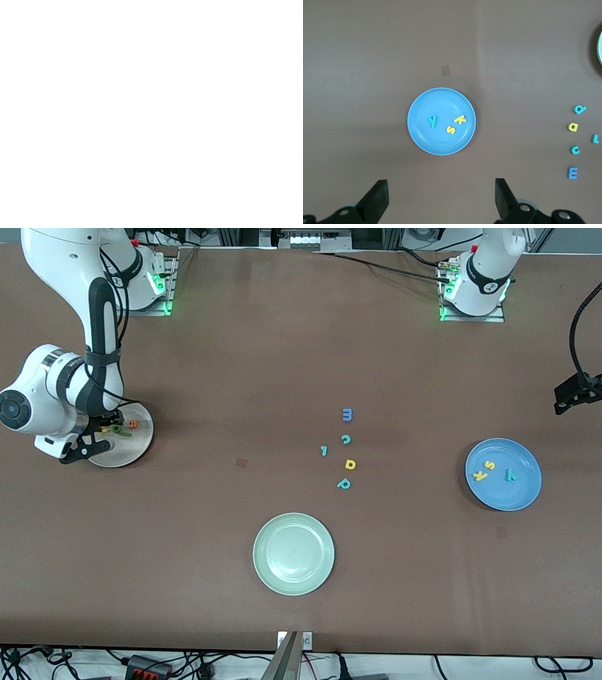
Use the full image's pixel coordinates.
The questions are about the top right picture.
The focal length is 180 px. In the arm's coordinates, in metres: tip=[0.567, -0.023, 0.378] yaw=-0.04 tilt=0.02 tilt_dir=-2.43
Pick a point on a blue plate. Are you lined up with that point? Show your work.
Blue plate: pixel (441, 100)
Going straight down, the gripper lands at: (452, 121)
Gap right in the picture ≈ -0.033 m
Gap up in the picture ≈ 0.064 m
Picture right, in the arm's axes = (cos(yaw), sin(yaw)) = (cos(-0.04), sin(-0.04)) = (0.999, -0.040)
Picture up, in the arm's axes = (-sin(yaw), cos(yaw)) = (0.040, 0.999)
Move = gap right · picture right + gap up · picture up = -0.033 · (0.999, -0.040) + 0.064 · (0.040, 0.999) = (-0.030, 0.065) m
Target = tip + move = (0.567, -0.023) + (-0.030, 0.065) = (0.537, 0.042) m
Distance to move = √((-0.030)² + 0.065²) = 0.072 m
Lined up (within 0.02 m)? 0.072 ≥ 0.02, so no
